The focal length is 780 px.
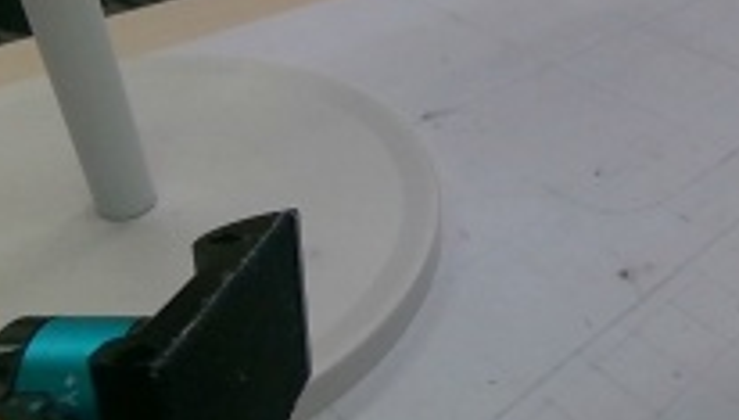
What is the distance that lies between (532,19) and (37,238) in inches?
10.36

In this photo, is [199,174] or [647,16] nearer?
[199,174]

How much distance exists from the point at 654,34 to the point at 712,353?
22.4cm

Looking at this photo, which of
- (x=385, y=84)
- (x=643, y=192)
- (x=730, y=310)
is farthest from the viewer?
(x=385, y=84)

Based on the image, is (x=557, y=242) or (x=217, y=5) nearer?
(x=557, y=242)

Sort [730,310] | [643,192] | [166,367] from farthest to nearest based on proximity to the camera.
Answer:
1. [643,192]
2. [730,310]
3. [166,367]

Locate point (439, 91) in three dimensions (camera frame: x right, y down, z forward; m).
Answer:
(0.032, -0.053, 0.351)

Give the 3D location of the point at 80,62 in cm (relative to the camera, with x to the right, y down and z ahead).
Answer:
(-8.0, -4.2, 23.7)

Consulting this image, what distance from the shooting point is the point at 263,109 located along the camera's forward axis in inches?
12.67

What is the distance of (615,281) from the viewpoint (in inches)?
9.82

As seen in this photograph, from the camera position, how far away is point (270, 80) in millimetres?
340

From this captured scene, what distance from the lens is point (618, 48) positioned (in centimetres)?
38.0

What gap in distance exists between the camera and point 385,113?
31.9 cm

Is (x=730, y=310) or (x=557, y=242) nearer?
(x=730, y=310)

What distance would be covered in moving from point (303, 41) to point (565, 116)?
0.137 m

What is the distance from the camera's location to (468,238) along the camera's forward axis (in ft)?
0.887

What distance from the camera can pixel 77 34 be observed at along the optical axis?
0.762 ft

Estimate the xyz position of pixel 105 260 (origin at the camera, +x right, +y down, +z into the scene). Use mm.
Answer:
(-79, 15, 253)

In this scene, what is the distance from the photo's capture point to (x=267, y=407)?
0.312 ft

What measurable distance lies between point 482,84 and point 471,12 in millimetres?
77

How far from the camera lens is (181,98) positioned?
32.8cm

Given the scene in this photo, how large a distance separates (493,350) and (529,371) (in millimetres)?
13

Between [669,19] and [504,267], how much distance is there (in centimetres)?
22.7
